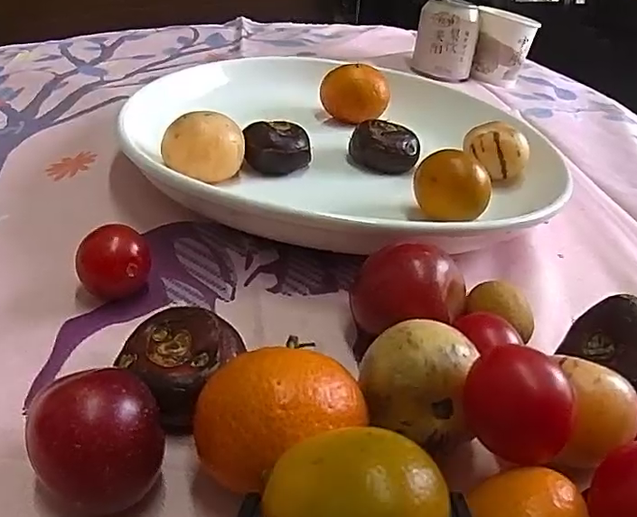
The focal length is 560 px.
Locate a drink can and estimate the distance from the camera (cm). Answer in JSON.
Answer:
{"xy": [444, 39], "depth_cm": 55.3}

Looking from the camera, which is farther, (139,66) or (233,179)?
(139,66)

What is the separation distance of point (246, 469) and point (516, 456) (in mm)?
66

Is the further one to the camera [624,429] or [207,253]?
[207,253]

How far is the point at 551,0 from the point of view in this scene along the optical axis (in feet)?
4.215

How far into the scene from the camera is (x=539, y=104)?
1.768 ft

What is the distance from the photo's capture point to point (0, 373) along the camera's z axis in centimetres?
17.1

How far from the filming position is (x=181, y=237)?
0.248 metres

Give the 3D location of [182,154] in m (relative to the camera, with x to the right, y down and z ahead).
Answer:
(-0.066, -0.052, 0.265)

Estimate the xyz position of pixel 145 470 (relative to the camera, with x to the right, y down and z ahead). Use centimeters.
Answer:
(-4.4, 5.1, 12.6)

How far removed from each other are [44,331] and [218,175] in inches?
4.65

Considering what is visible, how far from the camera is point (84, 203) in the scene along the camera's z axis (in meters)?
0.274

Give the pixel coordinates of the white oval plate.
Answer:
(271, 204)

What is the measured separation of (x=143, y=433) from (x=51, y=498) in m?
0.040

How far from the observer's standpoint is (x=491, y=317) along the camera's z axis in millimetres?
183

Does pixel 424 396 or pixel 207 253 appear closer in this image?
pixel 424 396

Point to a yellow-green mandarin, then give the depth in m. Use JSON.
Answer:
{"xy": [357, 515], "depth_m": 0.092}

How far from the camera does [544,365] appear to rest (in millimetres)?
126

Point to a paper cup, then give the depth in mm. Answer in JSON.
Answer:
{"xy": [506, 43], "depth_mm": 561}

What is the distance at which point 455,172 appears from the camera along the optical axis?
0.842 ft

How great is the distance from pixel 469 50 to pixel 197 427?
0.548m
